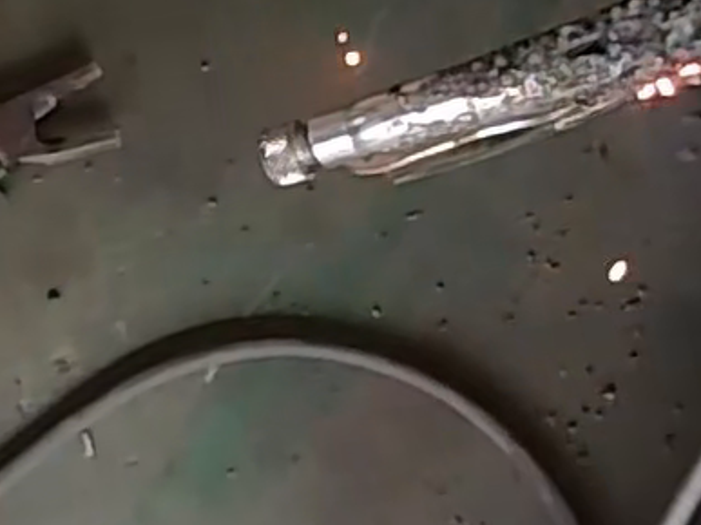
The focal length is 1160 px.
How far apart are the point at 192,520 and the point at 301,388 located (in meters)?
0.074

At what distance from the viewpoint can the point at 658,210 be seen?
56.3 centimetres

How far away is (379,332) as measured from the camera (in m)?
0.534

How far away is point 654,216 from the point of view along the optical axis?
0.562m

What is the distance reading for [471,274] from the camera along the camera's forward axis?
0.547 m

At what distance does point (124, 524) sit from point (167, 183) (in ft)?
0.507

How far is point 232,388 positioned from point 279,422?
2.6cm

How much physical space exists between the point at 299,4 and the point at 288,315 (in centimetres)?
15.2

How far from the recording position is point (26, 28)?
0.549 meters

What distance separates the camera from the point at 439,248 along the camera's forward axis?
0.547 meters

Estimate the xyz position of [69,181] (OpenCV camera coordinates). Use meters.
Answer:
(-0.132, -0.038, 0.537)

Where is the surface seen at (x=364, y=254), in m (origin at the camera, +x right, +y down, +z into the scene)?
(0.007, -0.004, 0.542)

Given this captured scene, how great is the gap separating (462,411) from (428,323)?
0.043m

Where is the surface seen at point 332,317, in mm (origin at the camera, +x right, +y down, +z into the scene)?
(-9, 25, 533)

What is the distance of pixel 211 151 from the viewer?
547mm

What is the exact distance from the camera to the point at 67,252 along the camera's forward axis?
0.531m

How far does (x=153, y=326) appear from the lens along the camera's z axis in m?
0.529
